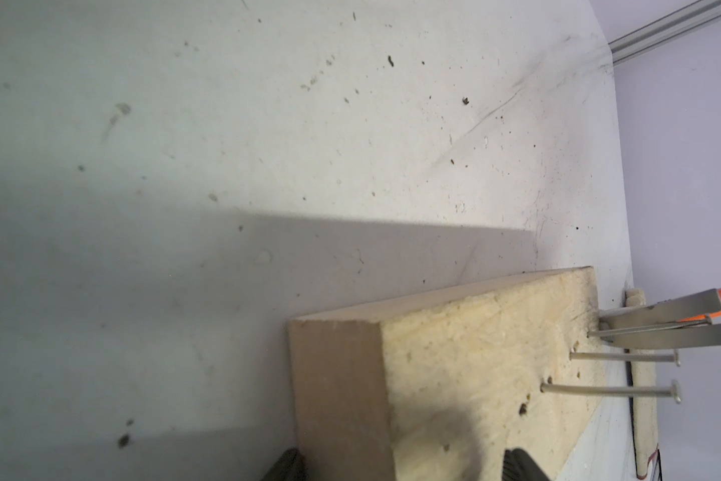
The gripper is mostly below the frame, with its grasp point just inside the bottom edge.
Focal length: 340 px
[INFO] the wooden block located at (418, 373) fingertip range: 1.3 in
